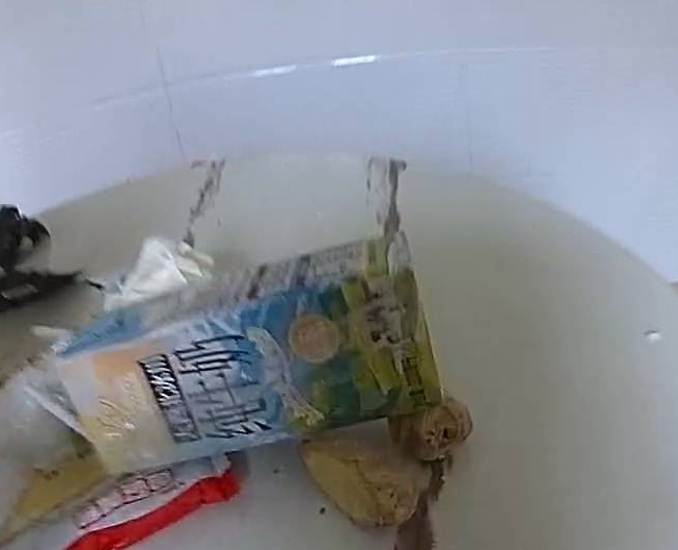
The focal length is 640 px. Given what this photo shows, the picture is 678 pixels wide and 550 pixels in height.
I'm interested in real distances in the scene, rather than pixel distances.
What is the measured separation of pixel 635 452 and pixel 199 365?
13.7 cm

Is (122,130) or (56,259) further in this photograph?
(122,130)

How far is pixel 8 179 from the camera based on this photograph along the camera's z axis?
124.2cm

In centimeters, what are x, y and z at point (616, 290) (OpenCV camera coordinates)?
(11.9, 0.3, 26.2)

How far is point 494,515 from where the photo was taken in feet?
0.565

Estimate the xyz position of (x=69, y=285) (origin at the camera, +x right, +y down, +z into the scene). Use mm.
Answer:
(-153, 1, 346)

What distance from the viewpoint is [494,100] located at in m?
1.168

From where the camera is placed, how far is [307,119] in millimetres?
1198

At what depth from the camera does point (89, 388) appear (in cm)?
18.2

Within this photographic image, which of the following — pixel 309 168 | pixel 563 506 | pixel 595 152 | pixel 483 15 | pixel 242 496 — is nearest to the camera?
pixel 563 506

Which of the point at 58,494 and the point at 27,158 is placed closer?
the point at 58,494

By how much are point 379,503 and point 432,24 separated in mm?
1071

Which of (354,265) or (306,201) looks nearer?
(354,265)

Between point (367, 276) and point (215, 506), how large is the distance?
0.087 metres

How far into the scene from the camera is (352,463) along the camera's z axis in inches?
7.21

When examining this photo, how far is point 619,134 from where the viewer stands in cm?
118.5

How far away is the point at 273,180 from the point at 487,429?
0.853ft

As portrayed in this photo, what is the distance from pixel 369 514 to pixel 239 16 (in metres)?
1.083

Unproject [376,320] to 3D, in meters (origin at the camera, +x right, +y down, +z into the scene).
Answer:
(0.010, 0.012, 0.174)

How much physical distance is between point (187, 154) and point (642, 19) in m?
0.900

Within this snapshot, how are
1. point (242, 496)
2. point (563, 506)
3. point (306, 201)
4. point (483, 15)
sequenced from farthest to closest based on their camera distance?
point (483, 15) > point (306, 201) > point (242, 496) > point (563, 506)

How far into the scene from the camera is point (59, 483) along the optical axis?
19.7cm

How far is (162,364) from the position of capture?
17.9 cm
